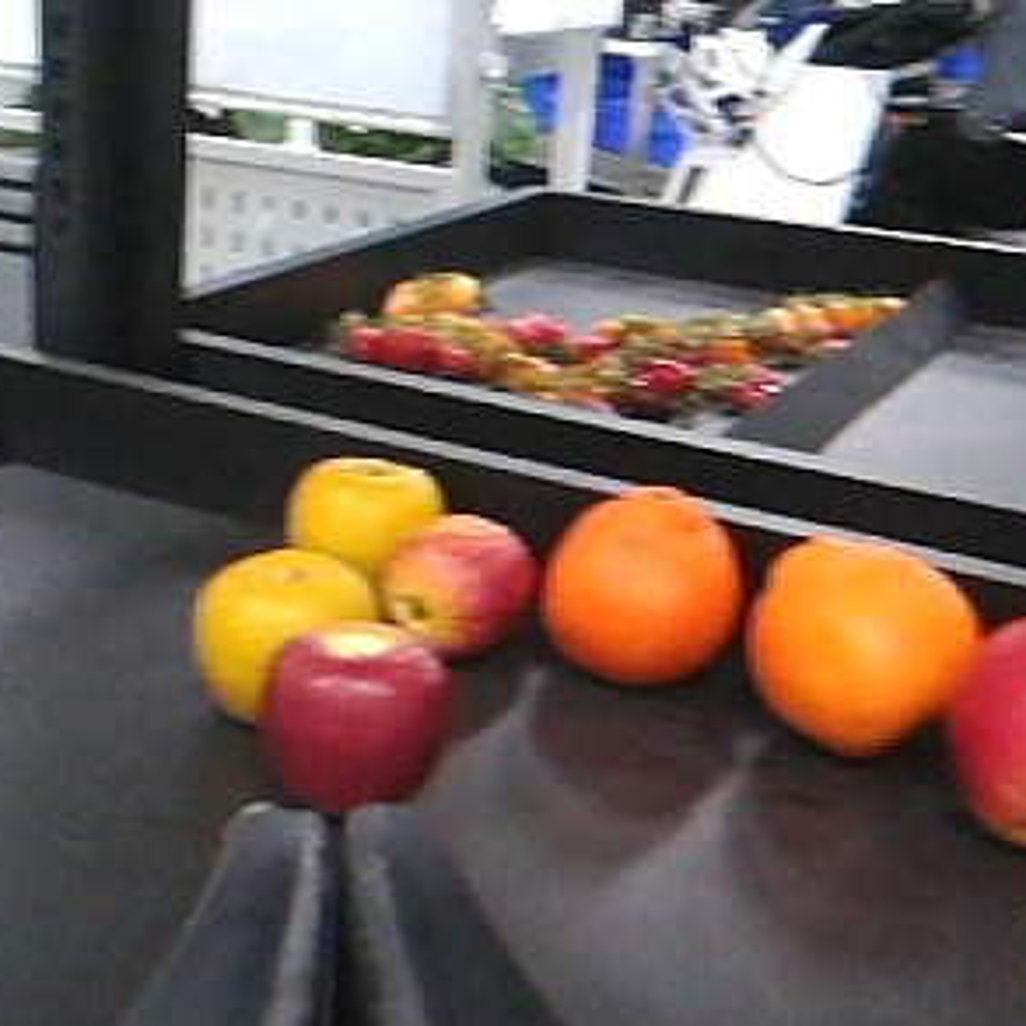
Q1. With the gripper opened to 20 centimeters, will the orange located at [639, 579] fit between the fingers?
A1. yes

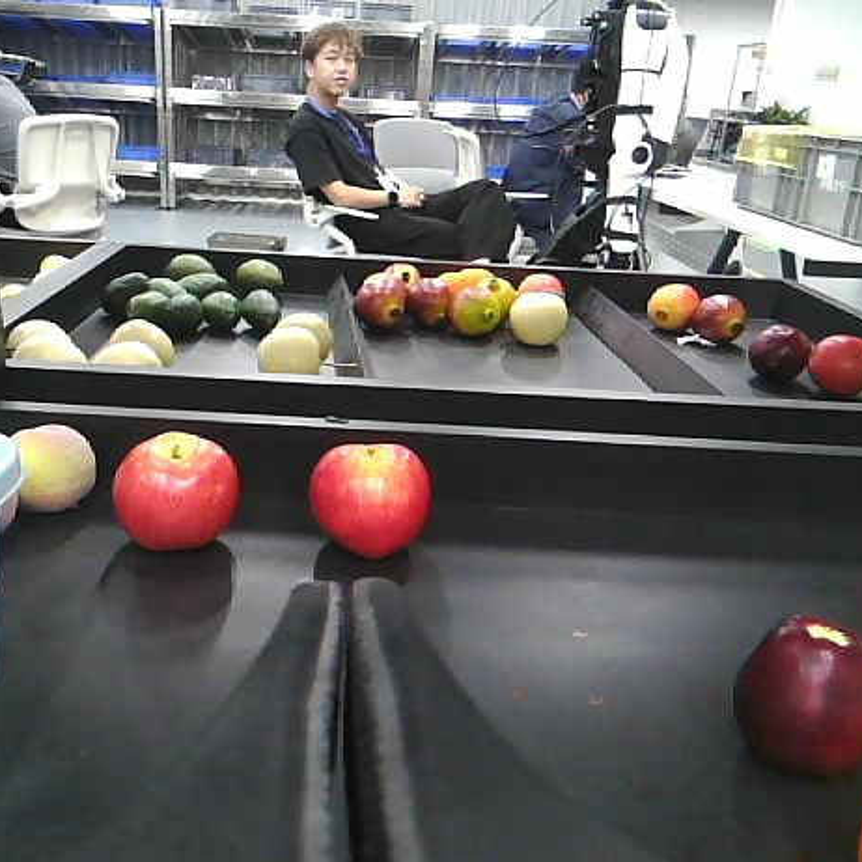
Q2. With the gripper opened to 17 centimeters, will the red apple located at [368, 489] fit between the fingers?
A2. yes

